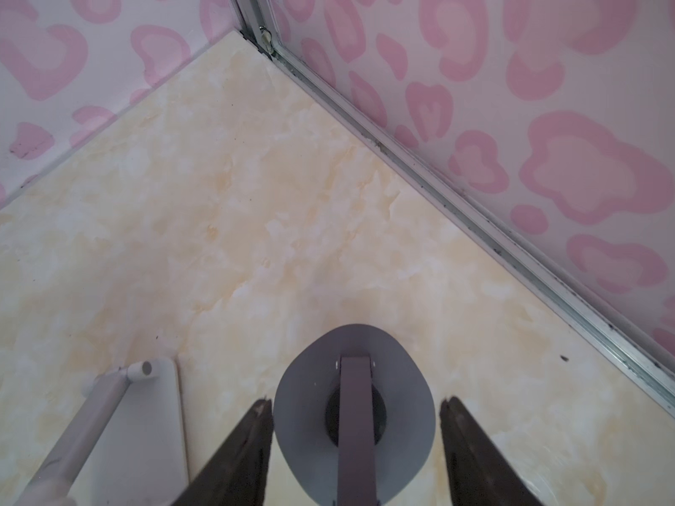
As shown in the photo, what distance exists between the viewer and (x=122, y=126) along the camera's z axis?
1.006ft

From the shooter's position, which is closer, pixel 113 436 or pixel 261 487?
pixel 261 487

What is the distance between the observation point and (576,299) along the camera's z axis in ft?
0.790

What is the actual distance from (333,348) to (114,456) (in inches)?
7.05

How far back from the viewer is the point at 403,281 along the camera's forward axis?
0.223 meters

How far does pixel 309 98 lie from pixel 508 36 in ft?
0.587

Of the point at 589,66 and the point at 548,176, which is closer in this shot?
the point at 589,66

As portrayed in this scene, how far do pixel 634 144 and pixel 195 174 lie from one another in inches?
12.92

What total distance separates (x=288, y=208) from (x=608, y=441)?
0.282 metres

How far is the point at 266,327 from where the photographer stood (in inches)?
8.92

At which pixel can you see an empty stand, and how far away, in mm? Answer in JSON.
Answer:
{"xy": [403, 416], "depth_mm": 150}

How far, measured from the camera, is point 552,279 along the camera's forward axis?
9.81 inches

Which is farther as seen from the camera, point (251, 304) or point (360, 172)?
point (360, 172)

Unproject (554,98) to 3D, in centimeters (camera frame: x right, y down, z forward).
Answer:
(13.6, -9.1, 17.0)

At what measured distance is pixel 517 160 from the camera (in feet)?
0.718

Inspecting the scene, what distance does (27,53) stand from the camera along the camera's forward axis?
0.262 m

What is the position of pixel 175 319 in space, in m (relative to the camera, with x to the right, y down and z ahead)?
(-0.130, 0.050, 0.238)

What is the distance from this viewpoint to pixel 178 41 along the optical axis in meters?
0.327
